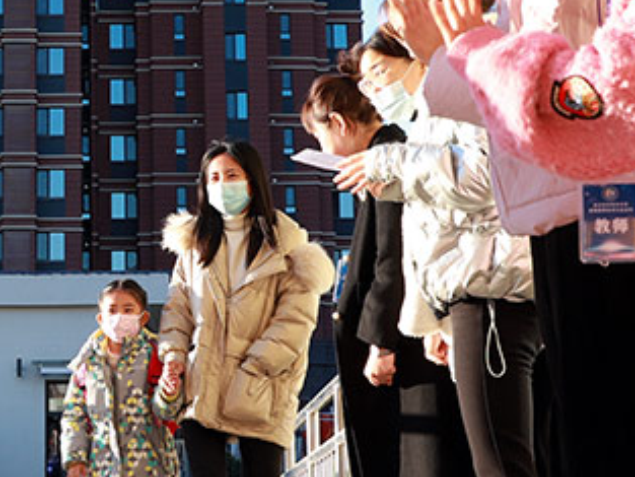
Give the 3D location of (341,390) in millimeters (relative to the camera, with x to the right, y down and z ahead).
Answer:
(83, 560, 5175)

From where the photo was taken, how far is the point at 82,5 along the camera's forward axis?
159ft

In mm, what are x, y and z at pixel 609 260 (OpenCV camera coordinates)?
(466, 35, 2337)

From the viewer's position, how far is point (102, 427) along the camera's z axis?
21.8ft

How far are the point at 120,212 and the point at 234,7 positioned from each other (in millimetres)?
8149

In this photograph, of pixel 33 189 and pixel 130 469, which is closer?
pixel 130 469

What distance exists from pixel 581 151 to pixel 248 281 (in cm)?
423

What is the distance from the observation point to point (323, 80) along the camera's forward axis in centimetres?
503

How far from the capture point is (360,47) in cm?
455

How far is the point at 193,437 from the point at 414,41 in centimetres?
397

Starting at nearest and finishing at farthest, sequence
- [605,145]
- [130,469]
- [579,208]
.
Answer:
[605,145] < [579,208] < [130,469]

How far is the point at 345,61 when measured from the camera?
15.8 ft

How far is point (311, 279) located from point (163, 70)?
42595mm

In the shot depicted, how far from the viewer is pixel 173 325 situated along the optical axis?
633cm

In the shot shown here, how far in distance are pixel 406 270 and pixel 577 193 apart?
186 cm

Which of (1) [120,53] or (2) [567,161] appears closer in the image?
(2) [567,161]

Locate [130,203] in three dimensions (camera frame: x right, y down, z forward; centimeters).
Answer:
(-647, -119, 4755)

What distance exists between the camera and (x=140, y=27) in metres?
48.2

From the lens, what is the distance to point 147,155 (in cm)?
4723

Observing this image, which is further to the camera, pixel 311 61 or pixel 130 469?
pixel 311 61

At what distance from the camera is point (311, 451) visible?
6.65 meters

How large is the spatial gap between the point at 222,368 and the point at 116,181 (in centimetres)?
4236

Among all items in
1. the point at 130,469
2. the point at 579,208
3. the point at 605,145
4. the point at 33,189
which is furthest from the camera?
the point at 33,189
